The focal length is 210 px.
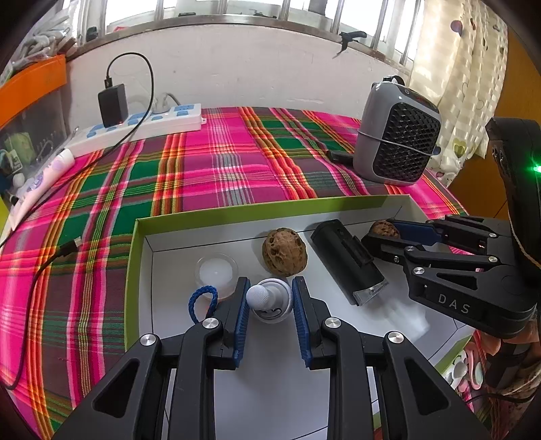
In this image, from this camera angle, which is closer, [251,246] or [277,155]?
[251,246]

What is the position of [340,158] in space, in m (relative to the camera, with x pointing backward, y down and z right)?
(-0.261, -0.098, 0.095)

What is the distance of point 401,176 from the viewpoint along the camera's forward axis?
0.733 ft

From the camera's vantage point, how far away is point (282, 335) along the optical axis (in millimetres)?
115

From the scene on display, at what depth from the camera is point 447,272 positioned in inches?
3.19

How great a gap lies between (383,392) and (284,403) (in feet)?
0.20

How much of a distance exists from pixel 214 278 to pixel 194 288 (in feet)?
0.08

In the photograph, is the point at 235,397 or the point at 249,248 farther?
the point at 249,248

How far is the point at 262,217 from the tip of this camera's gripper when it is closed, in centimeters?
4.5

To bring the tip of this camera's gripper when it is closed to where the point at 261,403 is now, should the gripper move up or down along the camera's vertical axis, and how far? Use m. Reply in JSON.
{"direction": "down", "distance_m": 0.061}

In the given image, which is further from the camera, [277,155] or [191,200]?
[277,155]

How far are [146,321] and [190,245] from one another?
6.3 centimetres

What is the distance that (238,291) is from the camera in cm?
10.3

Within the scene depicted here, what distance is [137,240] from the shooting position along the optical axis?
0.358 feet

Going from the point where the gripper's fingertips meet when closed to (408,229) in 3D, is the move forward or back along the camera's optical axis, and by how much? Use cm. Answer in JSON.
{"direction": "forward", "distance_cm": 2.2}

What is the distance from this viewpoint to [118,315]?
0.10 meters

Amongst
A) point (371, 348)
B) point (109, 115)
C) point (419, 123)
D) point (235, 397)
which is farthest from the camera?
point (109, 115)

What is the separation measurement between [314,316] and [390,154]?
0.21 metres

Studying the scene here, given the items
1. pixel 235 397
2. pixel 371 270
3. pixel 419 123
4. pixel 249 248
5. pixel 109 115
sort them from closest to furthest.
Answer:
1. pixel 235 397
2. pixel 371 270
3. pixel 249 248
4. pixel 419 123
5. pixel 109 115

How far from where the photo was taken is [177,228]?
128 mm

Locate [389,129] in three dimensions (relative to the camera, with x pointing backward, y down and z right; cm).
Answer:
(-18.4, -11.1, 13.0)

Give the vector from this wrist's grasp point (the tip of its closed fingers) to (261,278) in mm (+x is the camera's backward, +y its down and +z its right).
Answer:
(-7, -3, -6)

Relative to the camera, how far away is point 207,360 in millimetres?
61

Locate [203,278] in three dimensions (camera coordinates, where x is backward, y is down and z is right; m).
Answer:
(-0.113, 0.027, -0.039)

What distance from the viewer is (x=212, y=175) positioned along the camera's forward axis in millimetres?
205

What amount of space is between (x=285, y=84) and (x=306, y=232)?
431 mm

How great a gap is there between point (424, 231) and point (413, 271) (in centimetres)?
6.9
